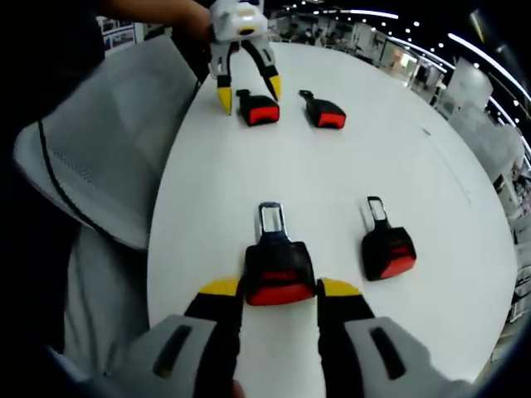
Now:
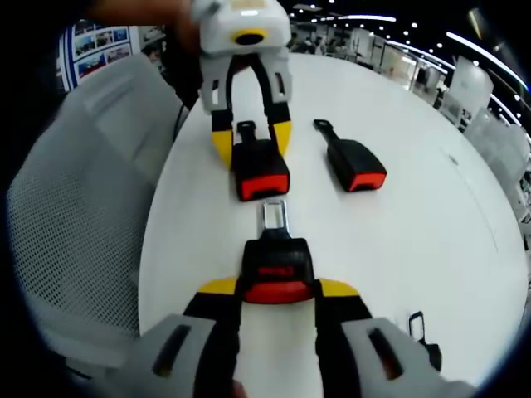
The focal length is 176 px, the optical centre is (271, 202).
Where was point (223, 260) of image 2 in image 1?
[230, 156]
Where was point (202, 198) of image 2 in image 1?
[217, 128]
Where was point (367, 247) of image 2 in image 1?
[330, 157]
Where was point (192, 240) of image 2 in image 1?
[209, 148]
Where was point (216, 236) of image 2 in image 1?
[226, 145]
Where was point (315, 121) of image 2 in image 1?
[300, 91]
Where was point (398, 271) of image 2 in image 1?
[358, 175]
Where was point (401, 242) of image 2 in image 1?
[359, 160]
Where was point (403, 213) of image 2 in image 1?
[363, 146]
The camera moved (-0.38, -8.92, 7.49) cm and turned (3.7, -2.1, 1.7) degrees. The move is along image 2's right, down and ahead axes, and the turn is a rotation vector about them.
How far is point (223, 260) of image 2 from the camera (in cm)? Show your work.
Match in image 1: (230, 156)
Lens distortion: small
Without the rotation = (230, 156) rotated by (-3.7, 2.1, -1.7) degrees = (236, 169)
Parallax in y = 169 - 260 = -91 px
Pixels from centre = 169 - 202 = -33 px
Depth = (focal length * move down - pixels from centre * move ahead) / parallax = (176 * (-8.92) - (-33) * 7.49) / (-91) = (-1569.92 - (-247.17)) / (-91) = -1322.75 / (-91) = 14.5 cm
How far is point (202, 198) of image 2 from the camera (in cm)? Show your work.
Match in image 1: (217, 128)
Lens distortion: too large to triangulate
Depth by eye ≈ 17.3 cm
